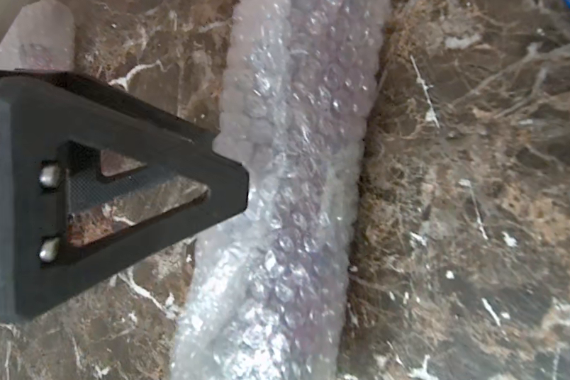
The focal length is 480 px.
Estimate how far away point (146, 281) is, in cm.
35.6
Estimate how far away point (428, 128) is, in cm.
21.1
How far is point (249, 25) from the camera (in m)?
0.222
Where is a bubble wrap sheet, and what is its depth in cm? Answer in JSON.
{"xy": [256, 339], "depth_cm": 19.7}
